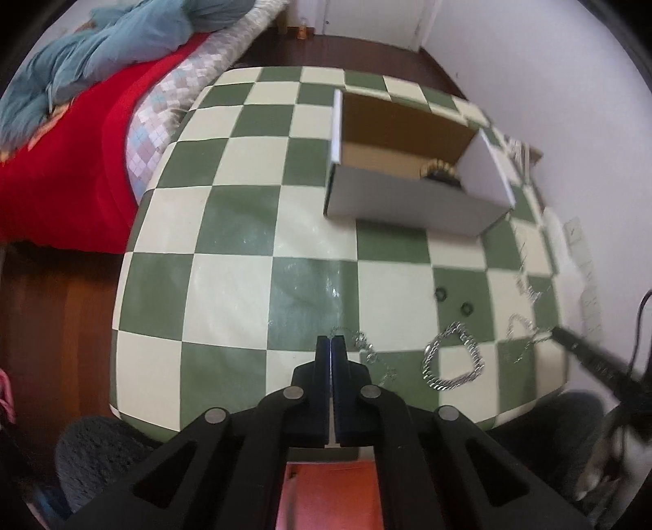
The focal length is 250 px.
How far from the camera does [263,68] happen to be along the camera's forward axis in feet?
1.09

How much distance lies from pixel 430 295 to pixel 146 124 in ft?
1.47

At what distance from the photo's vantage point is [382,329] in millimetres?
208

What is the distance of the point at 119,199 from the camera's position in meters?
0.30

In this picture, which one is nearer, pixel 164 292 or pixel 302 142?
pixel 164 292

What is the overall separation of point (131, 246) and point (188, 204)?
7.8 centimetres

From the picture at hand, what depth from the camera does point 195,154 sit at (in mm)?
247

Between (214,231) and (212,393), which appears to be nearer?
(212,393)

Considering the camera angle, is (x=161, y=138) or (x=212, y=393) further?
(x=161, y=138)

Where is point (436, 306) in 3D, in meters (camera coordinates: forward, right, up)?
(0.220, 0.103, -0.028)

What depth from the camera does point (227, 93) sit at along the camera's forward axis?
0.30 meters

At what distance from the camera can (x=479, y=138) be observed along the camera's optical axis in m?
0.23

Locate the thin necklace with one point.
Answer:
(368, 352)

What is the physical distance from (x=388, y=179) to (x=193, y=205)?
0.19 meters

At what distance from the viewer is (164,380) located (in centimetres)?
16.8

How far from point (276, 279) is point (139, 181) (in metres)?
0.31

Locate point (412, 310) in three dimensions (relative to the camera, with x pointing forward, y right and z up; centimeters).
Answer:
(21.6, 7.6, -3.0)

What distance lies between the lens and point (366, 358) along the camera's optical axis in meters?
0.20
